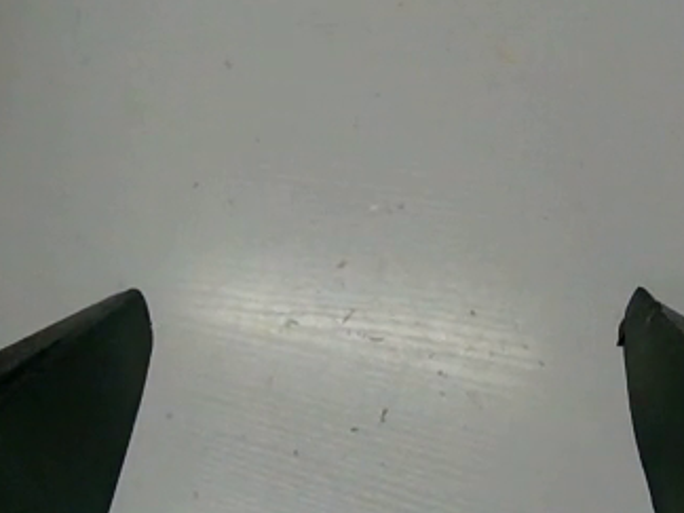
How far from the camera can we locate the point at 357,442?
1.287ft

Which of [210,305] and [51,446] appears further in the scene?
[210,305]

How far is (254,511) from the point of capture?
0.40 meters

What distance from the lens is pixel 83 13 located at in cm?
54.3

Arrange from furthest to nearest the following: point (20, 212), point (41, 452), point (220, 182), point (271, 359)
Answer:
point (20, 212) → point (220, 182) → point (271, 359) → point (41, 452)

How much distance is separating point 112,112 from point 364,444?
0.26 m

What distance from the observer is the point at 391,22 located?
17.81 inches

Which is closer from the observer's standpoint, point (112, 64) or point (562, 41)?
point (562, 41)

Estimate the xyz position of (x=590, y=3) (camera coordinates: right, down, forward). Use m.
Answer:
(0.127, -0.129, 0.409)

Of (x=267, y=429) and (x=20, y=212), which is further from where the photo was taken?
(x=20, y=212)

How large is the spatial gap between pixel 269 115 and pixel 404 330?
15.0 cm

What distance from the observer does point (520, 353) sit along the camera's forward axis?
37.4cm

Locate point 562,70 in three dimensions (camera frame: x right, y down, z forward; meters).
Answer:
(0.111, -0.093, 0.405)

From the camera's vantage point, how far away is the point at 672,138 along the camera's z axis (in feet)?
1.23

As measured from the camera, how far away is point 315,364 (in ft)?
1.35

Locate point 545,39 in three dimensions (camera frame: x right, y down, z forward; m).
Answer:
(0.104, -0.111, 0.414)

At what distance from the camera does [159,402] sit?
0.44 metres

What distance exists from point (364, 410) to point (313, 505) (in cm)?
4.9

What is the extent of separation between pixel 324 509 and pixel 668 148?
23.1 centimetres

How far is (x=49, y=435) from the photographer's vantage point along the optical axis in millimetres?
115

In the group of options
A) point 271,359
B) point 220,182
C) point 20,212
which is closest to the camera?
point 271,359

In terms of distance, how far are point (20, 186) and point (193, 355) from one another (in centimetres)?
17.1

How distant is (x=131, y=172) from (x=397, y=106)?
16.3 centimetres
